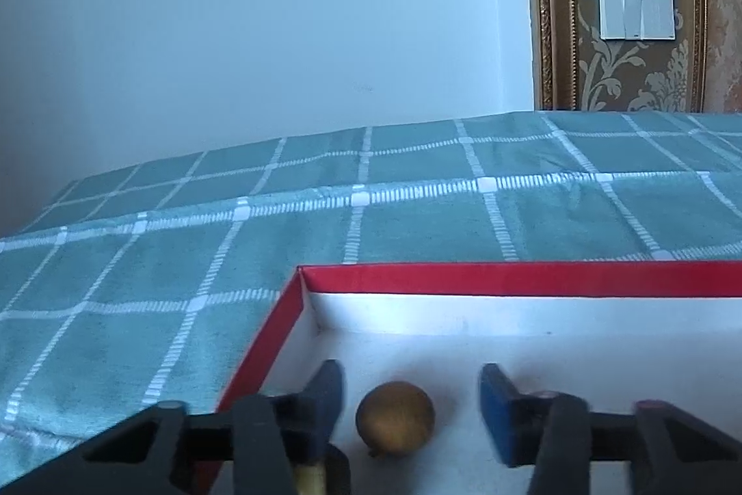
Question: If the camera were level and pointing due south, would the red box at 590,277 be toward the west or east?
A) west
B) east
Answer: A) west

Question: Suppose a robot drags the red box at 590,277 a little to the left. Relative to the image, is that toward the centre or away from the centre?
A) away from the centre
B) toward the centre
Answer: B) toward the centre

